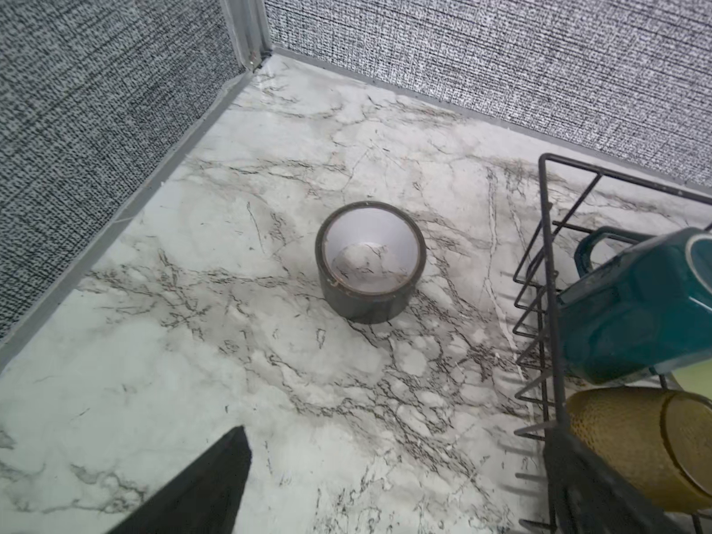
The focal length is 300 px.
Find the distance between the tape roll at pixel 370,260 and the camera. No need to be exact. That's 301 millimetres.
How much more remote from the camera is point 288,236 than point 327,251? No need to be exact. by 58 millimetres
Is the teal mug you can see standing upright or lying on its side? The teal mug is lying on its side.
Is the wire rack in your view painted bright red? No, the wire rack is black or dark grey.
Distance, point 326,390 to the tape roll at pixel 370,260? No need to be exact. About 121 millimetres.
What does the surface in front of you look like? It is a white surface with a grey-brown marble pattern.
